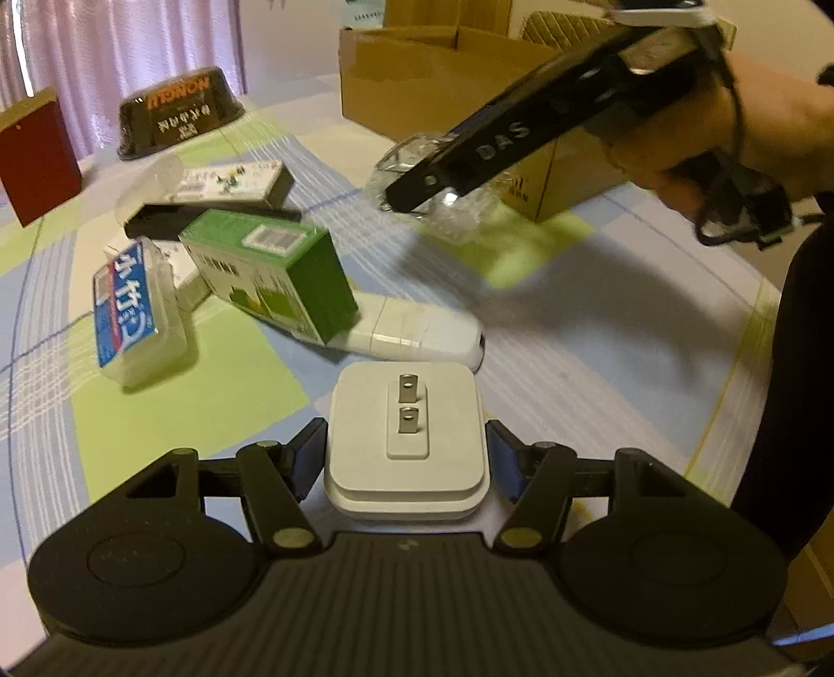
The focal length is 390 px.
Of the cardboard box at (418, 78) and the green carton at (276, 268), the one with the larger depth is the cardboard box.
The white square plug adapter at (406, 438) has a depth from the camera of 5in.
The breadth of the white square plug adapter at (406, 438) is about 2in.
